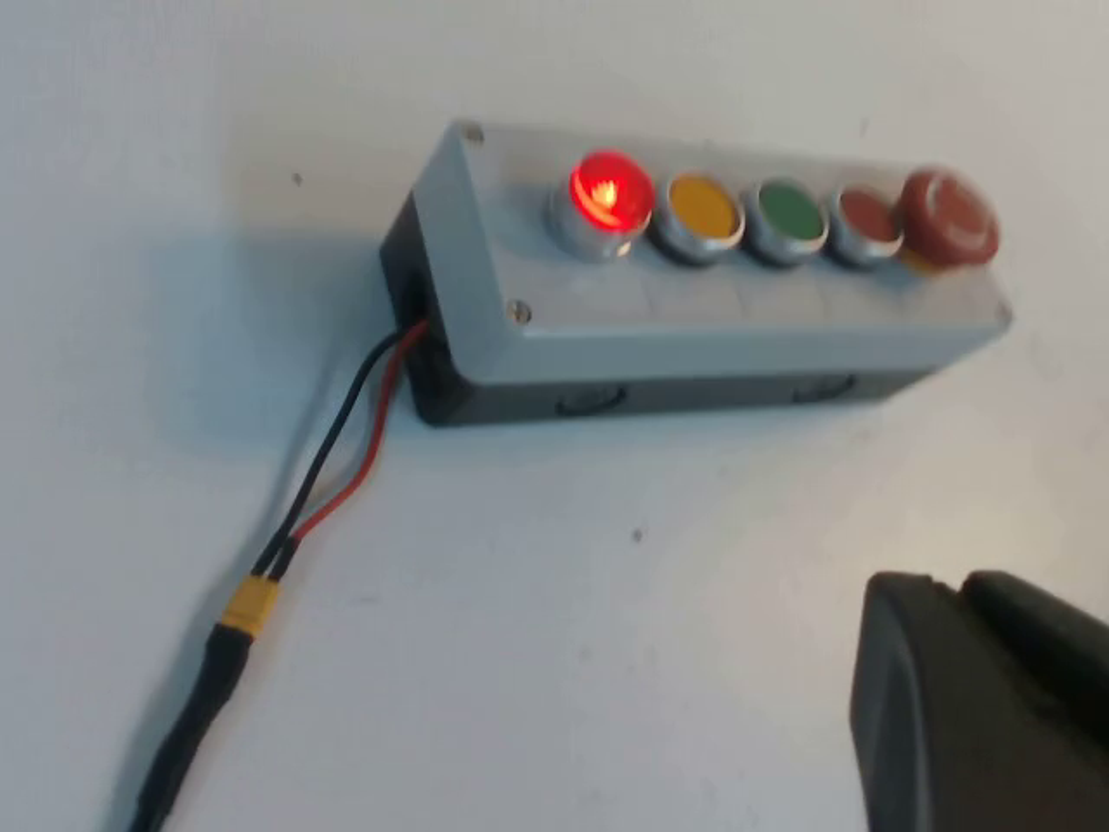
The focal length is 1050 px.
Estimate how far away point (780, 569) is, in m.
0.370
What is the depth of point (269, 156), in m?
0.372
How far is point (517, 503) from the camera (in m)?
0.341
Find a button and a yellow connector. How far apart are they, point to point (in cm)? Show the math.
Button: pixel (787, 226), depth ≈ 31.5 cm
Yellow connector: pixel (255, 597), depth ≈ 28.5 cm
Offset in the image plane ≈ 18.3 cm
Depth offset = 31.5 − 28.5 = 3.0 cm
Distance = √(offset in the image plane² + depth offset²) = √(18.3² + 3.0²) = 18.5 cm
